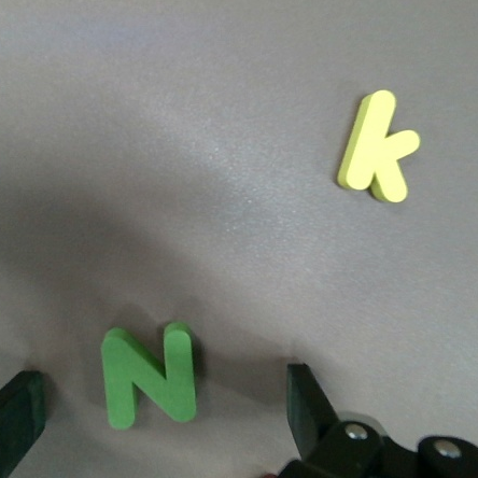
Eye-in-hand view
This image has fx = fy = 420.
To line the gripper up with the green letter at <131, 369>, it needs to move 1 centimetre left.
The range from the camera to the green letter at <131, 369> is 13 centimetres.
